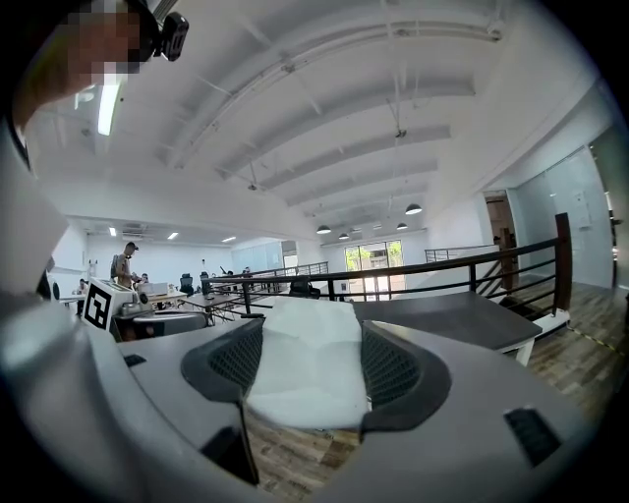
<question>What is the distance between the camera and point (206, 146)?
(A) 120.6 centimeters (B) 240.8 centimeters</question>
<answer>B</answer>
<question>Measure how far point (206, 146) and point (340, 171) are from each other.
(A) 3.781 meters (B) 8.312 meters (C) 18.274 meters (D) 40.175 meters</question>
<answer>A</answer>
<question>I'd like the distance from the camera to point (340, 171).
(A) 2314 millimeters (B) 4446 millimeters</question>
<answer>B</answer>
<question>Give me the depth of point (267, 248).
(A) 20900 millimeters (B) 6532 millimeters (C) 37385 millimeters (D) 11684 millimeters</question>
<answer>B</answer>
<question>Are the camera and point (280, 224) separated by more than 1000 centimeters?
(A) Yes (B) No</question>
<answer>B</answer>
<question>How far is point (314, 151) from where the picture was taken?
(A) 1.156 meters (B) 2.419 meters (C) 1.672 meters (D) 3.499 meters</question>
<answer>D</answer>
